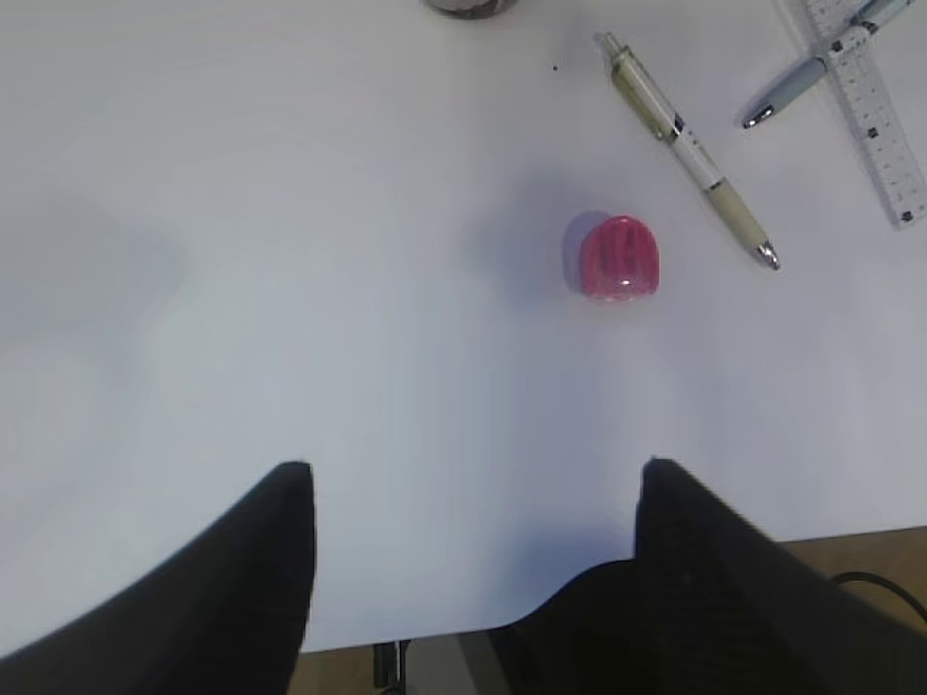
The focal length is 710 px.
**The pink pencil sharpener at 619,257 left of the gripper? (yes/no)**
No

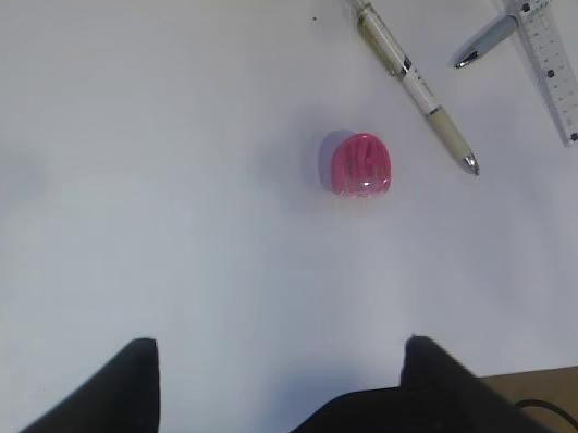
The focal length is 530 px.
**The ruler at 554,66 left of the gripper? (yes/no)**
No

